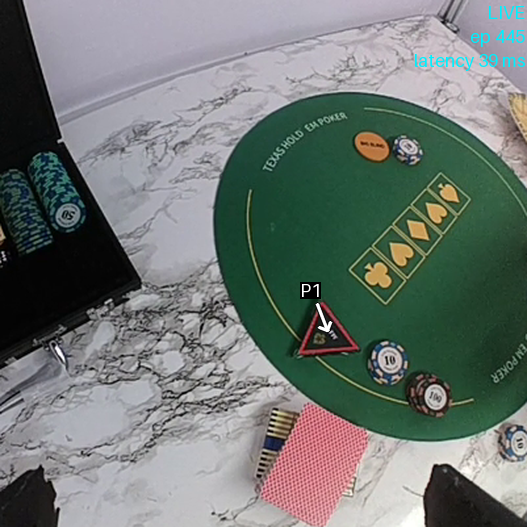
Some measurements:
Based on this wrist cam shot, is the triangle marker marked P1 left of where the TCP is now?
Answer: no
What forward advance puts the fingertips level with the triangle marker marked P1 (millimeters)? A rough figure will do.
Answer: 299
